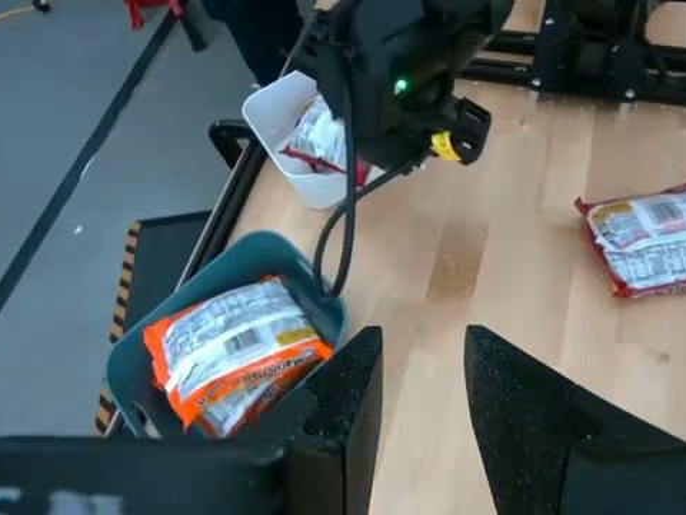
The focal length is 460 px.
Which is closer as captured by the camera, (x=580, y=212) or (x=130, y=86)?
(x=580, y=212)

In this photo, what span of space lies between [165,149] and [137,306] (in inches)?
24.91

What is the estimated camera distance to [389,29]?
0.833ft

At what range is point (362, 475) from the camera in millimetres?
74

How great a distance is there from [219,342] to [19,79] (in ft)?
7.63

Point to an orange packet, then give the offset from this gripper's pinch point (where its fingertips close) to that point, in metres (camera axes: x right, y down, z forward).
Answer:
(239, 344), offset (-0.105, 0.053, 0.290)

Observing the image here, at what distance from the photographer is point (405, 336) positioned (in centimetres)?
46.5

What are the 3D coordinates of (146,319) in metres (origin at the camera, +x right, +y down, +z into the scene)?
(-0.182, 0.058, 0.444)

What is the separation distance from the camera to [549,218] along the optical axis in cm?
48.8

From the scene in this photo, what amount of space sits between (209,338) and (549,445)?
0.38m

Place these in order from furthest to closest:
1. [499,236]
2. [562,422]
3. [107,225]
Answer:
[107,225]
[499,236]
[562,422]

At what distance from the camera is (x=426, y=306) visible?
0.47 m

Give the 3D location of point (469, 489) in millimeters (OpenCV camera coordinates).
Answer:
(111, 204, 395)

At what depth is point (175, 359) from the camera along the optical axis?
411 millimetres

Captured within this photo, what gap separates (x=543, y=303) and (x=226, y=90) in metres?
1.70

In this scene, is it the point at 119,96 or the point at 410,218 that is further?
the point at 119,96

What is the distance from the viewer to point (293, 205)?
1.833 ft

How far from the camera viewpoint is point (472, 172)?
53.3 cm
